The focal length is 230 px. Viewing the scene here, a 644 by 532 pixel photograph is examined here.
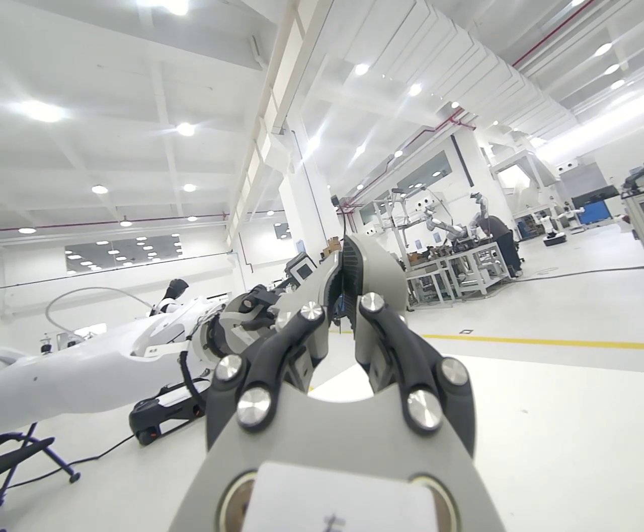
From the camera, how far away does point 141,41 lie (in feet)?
7.936

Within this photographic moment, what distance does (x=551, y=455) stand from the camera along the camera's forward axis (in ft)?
0.982

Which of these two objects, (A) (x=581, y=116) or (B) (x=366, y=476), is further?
(A) (x=581, y=116)

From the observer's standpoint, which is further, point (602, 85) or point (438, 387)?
point (602, 85)

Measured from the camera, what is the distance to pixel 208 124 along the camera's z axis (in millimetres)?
3841

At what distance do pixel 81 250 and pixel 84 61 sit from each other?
481.9 cm

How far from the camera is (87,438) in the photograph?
8.522 feet

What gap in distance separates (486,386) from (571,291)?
3.327 metres

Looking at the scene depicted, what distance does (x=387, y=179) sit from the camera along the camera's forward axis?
669.6cm

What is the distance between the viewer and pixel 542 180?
5319 mm

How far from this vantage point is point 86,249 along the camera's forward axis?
542.3 centimetres

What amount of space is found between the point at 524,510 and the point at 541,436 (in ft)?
0.409

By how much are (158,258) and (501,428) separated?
25.531 ft

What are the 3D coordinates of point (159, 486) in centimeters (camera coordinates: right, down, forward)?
(-124.4, 162.5, 152.7)

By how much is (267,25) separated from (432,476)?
4.018m

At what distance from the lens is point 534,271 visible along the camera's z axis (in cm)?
394.9

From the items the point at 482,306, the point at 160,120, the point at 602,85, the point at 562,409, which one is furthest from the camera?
the point at 602,85

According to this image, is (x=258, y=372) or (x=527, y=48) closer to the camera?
(x=258, y=372)

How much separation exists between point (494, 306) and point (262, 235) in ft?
20.400

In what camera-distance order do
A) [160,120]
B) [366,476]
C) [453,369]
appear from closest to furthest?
[366,476] < [453,369] < [160,120]

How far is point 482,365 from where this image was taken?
1.852 feet

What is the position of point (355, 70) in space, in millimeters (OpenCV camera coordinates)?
(208, -2518, 3159)

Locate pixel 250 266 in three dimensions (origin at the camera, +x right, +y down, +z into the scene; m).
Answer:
(-2.788, 0.548, 6.900)
